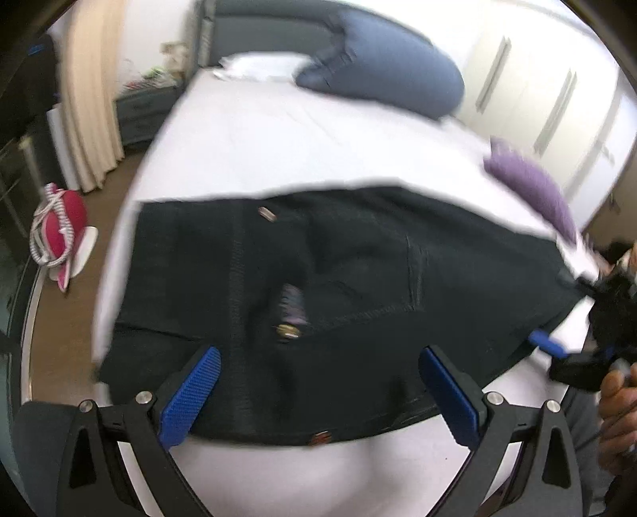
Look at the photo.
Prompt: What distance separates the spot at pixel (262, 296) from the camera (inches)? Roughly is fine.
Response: Roughly 6 inches.

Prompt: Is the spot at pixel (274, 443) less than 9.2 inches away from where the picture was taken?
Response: Yes.

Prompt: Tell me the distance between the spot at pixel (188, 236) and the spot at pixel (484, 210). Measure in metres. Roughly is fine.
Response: About 0.47 metres, straight-line.

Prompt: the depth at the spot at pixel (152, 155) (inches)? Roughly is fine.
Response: Somewhere near 11 inches.

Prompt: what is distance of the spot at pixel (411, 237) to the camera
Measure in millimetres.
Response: Approximately 231 millimetres.

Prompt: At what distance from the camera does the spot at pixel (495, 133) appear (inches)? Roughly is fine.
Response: About 59 inches from the camera.

